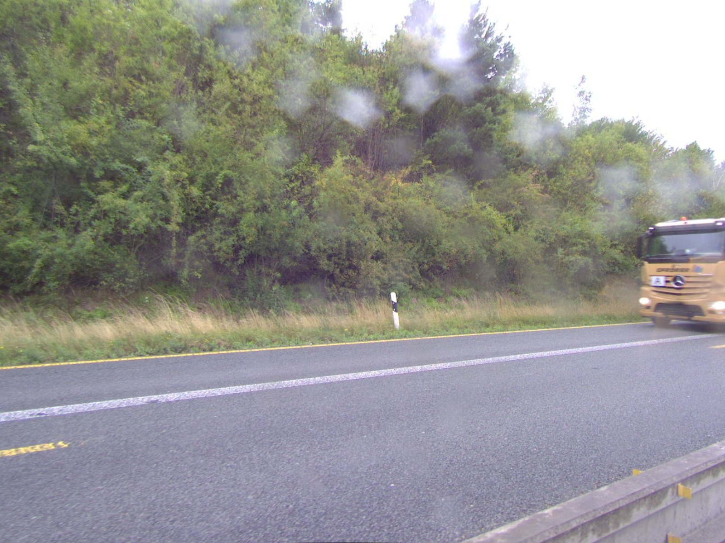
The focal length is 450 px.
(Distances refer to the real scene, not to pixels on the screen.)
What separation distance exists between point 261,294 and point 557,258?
14152mm

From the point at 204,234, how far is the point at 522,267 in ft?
44.5

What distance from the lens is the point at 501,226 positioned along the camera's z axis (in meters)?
21.1

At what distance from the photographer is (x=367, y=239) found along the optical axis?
47.4 ft

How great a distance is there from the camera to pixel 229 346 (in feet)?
27.4

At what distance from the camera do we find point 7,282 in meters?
9.72

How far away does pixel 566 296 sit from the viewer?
1844 cm

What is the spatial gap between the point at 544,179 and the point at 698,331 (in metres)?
14.0

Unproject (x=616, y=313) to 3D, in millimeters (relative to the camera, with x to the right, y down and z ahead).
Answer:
(9331, 1500, 16713)

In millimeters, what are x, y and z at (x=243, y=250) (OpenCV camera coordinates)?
(-3156, -549, 11667)

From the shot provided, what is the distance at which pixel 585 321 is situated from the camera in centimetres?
1434

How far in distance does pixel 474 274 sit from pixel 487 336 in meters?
8.22

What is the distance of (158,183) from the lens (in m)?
10.9

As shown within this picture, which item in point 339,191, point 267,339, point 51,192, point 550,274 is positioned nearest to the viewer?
point 267,339

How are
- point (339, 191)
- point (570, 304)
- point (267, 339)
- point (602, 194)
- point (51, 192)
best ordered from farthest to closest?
point (602, 194)
point (570, 304)
point (339, 191)
point (51, 192)
point (267, 339)

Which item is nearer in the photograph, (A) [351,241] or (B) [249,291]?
(B) [249,291]

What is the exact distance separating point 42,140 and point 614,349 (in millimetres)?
12456

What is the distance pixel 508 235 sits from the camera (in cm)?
1785

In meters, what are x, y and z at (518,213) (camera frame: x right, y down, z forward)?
(6.51, -2.33, 18.93)

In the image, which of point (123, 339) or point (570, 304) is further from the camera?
point (570, 304)

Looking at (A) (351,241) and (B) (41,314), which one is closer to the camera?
(B) (41,314)

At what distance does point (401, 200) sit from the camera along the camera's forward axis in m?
15.7

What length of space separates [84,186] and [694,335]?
50.7ft
